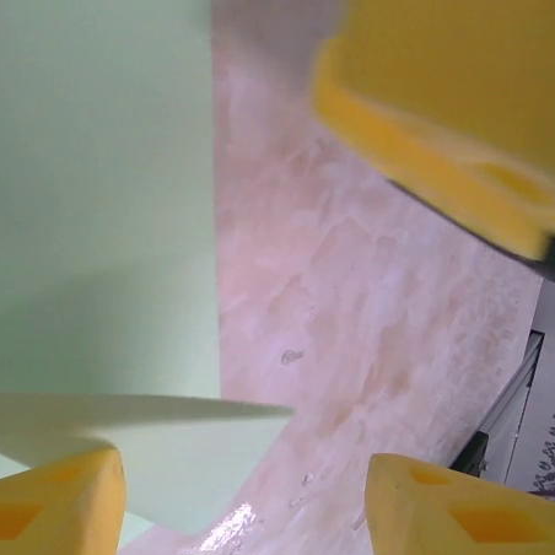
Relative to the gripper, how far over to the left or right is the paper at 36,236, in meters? For the paper at 36,236: 0.04 m to the left.
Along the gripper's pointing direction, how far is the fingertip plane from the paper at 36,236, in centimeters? 2 cm from the fingertips.
